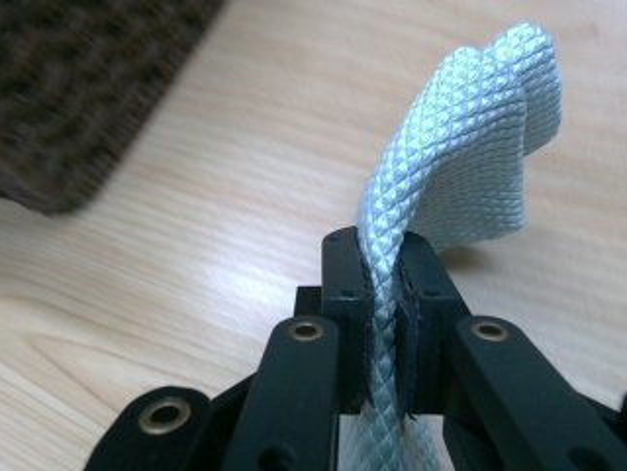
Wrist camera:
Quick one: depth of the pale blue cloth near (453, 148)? Maybe 8.8 cm.
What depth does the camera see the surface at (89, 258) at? 16.9 cm, roughly.
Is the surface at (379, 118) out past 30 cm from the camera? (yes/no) No
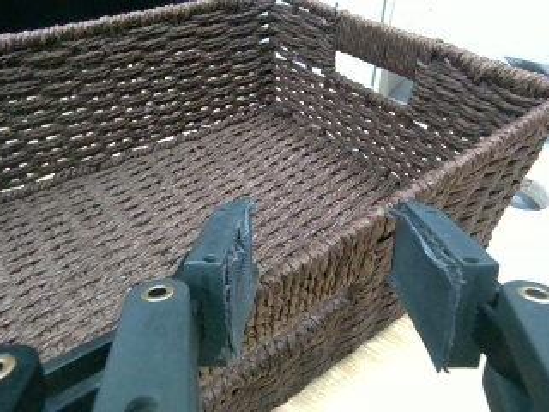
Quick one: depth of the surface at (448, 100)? Maybe 25.6 cm.
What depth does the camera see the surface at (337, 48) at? 31.8 cm, roughly.
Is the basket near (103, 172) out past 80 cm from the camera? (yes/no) No
